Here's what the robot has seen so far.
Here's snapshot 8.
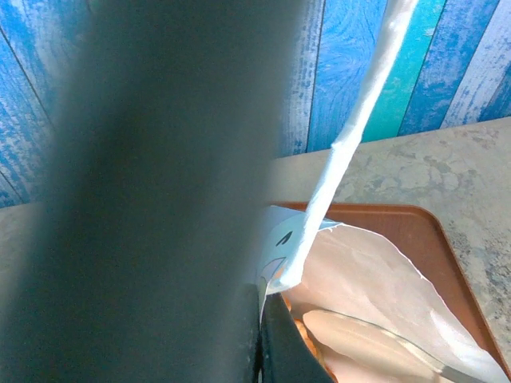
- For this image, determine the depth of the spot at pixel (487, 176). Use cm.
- It's about 51.0 cm away.
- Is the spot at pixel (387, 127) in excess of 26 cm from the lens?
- yes
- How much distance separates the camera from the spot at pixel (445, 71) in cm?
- 52.9 cm from the camera.
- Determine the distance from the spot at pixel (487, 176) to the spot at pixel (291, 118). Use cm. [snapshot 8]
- It's about 33.7 cm.
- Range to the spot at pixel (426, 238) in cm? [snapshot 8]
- It's about 42.0 cm away.
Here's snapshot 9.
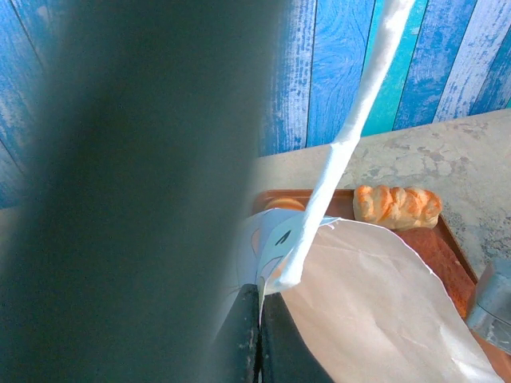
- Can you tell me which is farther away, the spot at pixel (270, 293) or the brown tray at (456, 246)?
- The brown tray at (456, 246) is more distant.
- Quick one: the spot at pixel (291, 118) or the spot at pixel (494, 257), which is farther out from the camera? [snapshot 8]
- That would be the spot at pixel (291, 118).
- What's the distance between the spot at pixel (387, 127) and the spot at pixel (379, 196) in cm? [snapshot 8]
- They're about 17.4 cm apart.
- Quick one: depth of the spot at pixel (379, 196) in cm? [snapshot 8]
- It's 47.8 cm away.
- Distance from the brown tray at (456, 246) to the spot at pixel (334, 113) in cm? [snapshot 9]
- 30.1 cm
